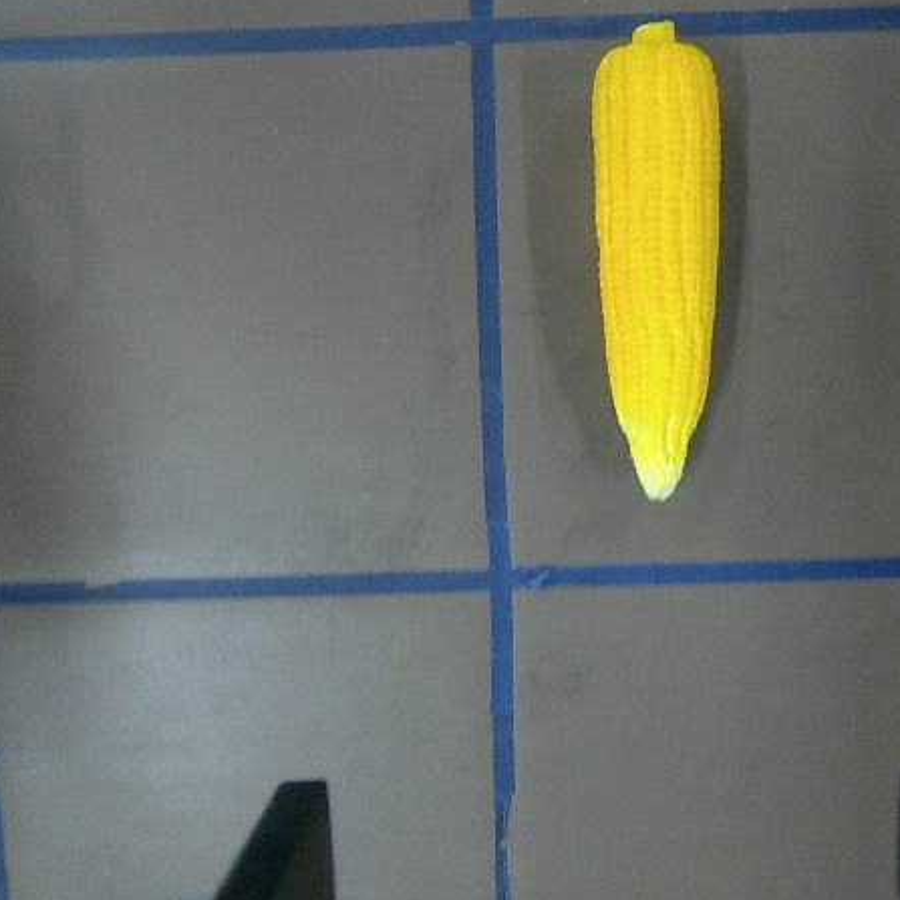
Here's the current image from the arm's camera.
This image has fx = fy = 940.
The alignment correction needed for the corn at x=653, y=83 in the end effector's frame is 30 mm right and 181 mm up.
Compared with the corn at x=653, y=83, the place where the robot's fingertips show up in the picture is lower.
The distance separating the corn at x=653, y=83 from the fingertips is 287 mm.
